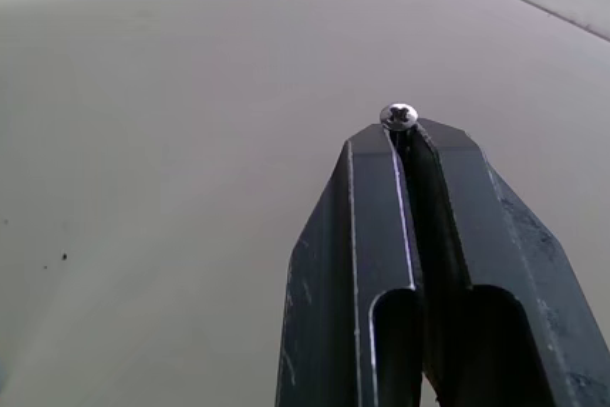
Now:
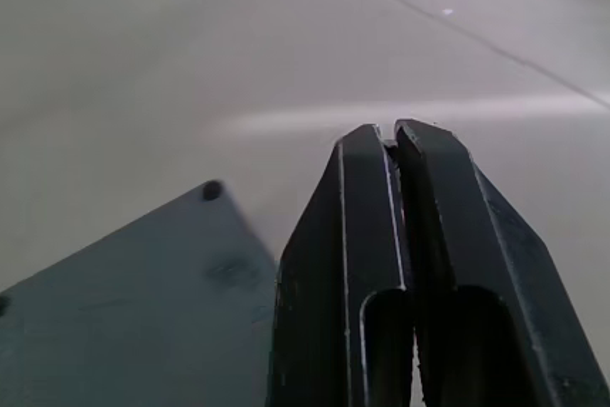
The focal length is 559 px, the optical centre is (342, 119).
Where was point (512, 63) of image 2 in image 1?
out of view
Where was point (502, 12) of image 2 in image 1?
out of view
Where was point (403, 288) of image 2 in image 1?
on the gripper
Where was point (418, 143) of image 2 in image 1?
on the gripper
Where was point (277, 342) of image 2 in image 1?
on the gripper
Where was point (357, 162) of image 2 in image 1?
on the gripper
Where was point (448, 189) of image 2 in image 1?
on the gripper
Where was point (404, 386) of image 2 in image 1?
on the gripper
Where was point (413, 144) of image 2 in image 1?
on the gripper
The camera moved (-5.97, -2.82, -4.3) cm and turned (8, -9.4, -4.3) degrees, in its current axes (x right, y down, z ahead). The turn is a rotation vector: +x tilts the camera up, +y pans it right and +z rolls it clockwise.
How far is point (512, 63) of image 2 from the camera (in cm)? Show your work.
Same point in image 1: out of view, so can't triangulate
Depth by eye ≈ 29.2 cm
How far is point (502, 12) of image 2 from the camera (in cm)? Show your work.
Same point in image 1: out of view, so can't triangulate
Depth by eye ≈ 32.4 cm
